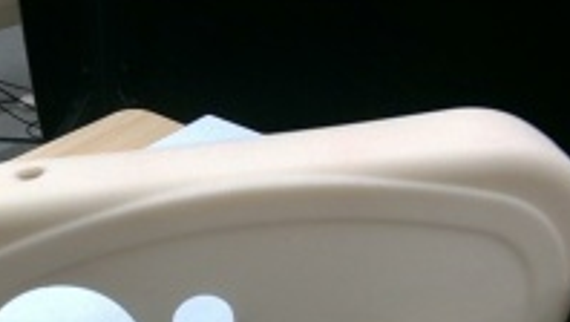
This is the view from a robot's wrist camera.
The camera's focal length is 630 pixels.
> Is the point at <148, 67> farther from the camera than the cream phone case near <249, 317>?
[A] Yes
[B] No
A
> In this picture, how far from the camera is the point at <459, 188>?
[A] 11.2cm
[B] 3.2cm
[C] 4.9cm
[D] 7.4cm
D
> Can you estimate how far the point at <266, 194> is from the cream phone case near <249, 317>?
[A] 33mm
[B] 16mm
B
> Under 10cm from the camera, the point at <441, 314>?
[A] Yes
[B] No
A
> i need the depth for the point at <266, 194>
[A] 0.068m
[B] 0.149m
A
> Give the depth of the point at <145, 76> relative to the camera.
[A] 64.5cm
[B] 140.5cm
B
